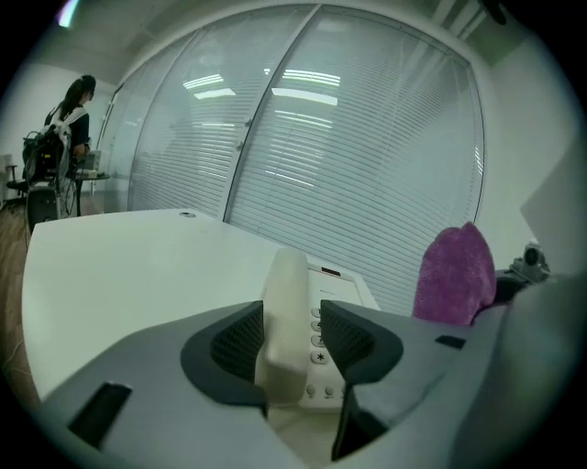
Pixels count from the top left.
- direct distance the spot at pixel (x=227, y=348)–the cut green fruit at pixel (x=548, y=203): No cut green fruit in this image
- depth reading for the telephone handset: 5.0 inches
